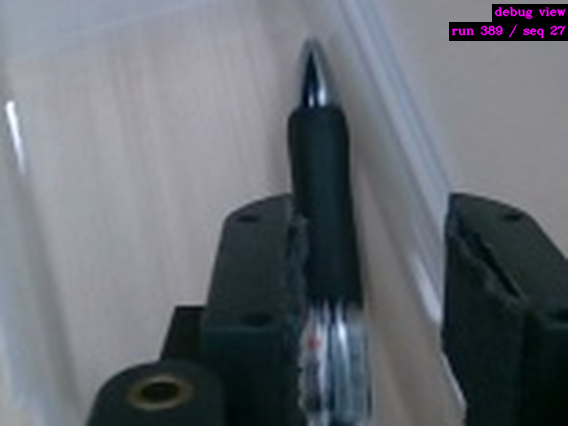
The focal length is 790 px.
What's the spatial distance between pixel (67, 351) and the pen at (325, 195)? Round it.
about 2 in
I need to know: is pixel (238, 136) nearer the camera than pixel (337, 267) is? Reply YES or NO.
NO
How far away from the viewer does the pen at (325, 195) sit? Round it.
about 5 in
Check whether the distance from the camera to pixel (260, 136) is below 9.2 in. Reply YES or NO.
YES
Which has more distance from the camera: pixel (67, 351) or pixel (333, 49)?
pixel (333, 49)
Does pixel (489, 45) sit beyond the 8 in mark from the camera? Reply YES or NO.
NO
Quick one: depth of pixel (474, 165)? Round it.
about 6 in
